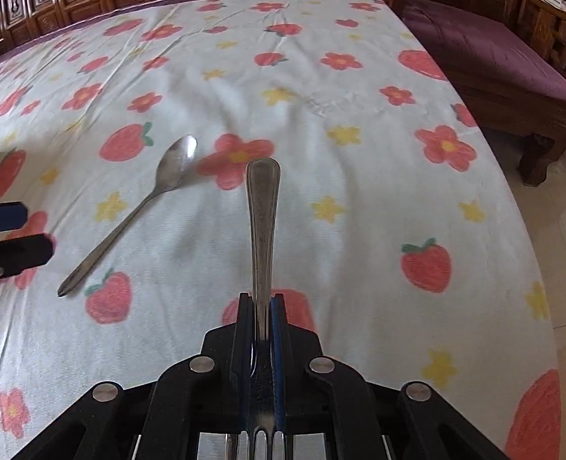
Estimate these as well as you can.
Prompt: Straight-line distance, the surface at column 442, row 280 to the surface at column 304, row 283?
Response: 8.3 centimeters

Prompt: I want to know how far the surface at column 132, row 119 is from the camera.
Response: 25.3 centimeters

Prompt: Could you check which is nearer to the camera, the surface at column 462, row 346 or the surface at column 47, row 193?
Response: The surface at column 462, row 346

